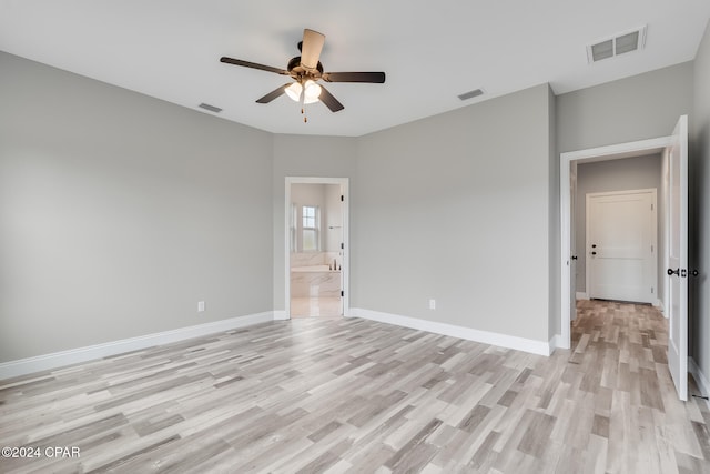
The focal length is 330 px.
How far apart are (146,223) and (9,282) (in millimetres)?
1228

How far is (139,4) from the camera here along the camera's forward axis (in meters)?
2.30

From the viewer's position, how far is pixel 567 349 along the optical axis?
367 cm

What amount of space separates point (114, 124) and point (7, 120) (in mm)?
817

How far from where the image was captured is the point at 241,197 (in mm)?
4699

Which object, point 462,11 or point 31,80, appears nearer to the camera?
point 462,11

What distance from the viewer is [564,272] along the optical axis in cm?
370

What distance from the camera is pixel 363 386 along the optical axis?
278 centimetres

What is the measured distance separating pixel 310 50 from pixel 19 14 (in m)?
2.18

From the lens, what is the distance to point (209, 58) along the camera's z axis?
299 centimetres

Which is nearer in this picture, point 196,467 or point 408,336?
point 196,467

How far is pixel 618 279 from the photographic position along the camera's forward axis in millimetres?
6461

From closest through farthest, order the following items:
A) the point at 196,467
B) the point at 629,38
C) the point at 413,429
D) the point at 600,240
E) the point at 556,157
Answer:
the point at 196,467 → the point at 413,429 → the point at 629,38 → the point at 556,157 → the point at 600,240

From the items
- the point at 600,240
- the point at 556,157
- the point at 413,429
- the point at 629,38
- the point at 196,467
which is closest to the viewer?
the point at 196,467

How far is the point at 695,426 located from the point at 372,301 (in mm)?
3584

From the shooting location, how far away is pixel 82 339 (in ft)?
10.9

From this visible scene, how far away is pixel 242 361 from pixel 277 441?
147 centimetres

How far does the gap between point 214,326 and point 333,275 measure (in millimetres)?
3377

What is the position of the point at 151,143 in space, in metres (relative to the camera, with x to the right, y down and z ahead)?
(-2.37, -1.08, 3.80)

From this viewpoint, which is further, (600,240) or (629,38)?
(600,240)

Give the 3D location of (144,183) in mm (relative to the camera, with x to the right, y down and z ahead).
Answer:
(-2409, -610, 3746)

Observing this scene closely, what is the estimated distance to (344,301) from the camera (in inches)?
208

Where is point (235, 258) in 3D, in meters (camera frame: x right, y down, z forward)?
(-1.69, 0.30, 4.63)
